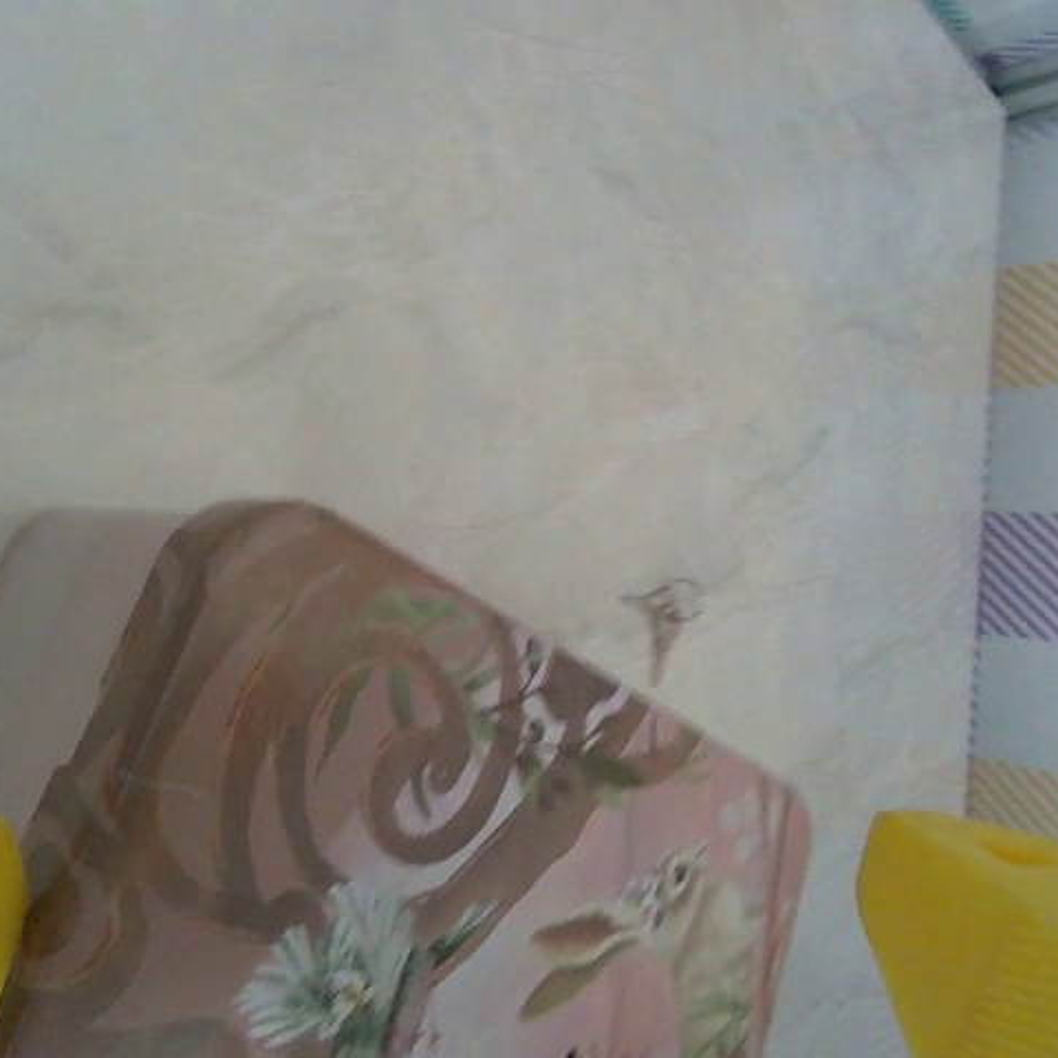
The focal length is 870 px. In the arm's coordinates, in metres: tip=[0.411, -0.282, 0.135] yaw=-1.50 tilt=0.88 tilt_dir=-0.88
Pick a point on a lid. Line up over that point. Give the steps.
Lid: pixel (404, 838)
Going straight down, the gripper lands at: (302, 808)
Error right in the image: about 0.018 m
Error up in the image: about -0.008 m
Image right, in the arm's axes = (cos(yaw), sin(yaw)) = (cos(-1.50), sin(-1.50)) = (0.071, -0.997)
Image up, in the arm's axes = (-sin(yaw), cos(yaw)) = (0.997, 0.071)
Move = error right * image right + error up * image up = 0.018 * (0.071, -0.997) + (-0.008) * (0.997, 0.071) = (-0.007, -0.019) m
New position = tip + move = (0.411, -0.282) + (-0.007, -0.019) = (0.404, -0.301) m
Length of the move = sqrt((-0.007)^2 + (-0.019)^2) = 0.02025 m
Lined up to begin with (within 0.02 m)? 0.02025 >= 0.02, so no
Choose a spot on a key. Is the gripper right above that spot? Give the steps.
Key: pixel (666, 616)
Going straight down, the gripper lands at: (302, 808)
Error right in the image: about 0.219 m
Error up in the image: about 0.005 m
Image right, in the arm's axes = (cos(yaw), sin(yaw)) = (cos(-1.50), sin(-1.50)) = (0.071, -0.997)
Image up, in the arm's axes = (-sin(yaw), cos(yaw)) = (0.997, 0.071)
Move = error right * image right + error up * image up = 0.219 * (0.071, -0.997) + 0.005 * (0.997, 0.071) = (0.021, -0.218) m
New position = tip + move = (0.411, -0.282) + (0.021, -0.218) = (0.432, -0.500) m
Length of the move = sqrt(0.021^2 + (-0.218)^2) = 0.219 m
Lined up (within 0.02 m)? 0.219 >= 0.02, so no
